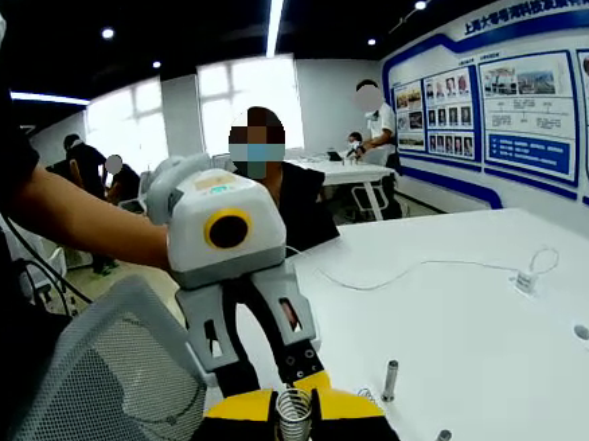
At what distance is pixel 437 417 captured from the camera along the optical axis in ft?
0.727

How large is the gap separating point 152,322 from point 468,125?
336.3 centimetres

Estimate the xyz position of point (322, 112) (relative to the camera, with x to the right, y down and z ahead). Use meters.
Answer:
(0.470, -1.895, 4.672)

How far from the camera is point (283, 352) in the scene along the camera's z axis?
0.151 meters

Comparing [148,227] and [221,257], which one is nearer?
[221,257]

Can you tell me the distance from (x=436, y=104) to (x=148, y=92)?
15.245ft

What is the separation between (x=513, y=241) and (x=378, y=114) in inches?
94.22

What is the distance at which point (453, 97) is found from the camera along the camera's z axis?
275.6 centimetres

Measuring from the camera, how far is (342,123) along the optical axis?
4.737 metres

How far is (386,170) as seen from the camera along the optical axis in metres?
2.276

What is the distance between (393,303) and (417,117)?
4.032 meters

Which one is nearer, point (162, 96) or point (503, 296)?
point (503, 296)

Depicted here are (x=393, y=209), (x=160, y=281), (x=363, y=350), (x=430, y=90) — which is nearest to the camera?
(x=363, y=350)

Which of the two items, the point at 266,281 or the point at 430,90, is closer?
the point at 266,281

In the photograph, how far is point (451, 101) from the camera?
2.831 meters

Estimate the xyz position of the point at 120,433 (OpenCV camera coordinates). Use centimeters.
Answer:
(-18.0, 20.8, 18.4)

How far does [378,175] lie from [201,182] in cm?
225.9

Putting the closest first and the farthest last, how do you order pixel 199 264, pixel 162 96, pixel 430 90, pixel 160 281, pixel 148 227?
pixel 199 264
pixel 148 227
pixel 160 281
pixel 430 90
pixel 162 96

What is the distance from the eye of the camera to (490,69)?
2009mm

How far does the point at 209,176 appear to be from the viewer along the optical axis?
0.570ft

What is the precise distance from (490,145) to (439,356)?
9.472ft

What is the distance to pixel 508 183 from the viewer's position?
2147 millimetres

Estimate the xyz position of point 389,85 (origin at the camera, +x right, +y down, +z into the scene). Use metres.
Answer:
(1.626, -2.409, 4.375)
